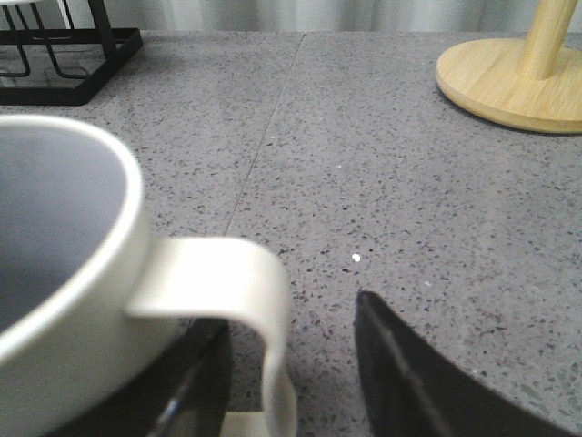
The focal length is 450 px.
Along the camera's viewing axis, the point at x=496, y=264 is 192 millimeters out.
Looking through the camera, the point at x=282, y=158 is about 262 millimeters away.
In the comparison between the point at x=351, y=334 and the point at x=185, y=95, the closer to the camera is the point at x=351, y=334.
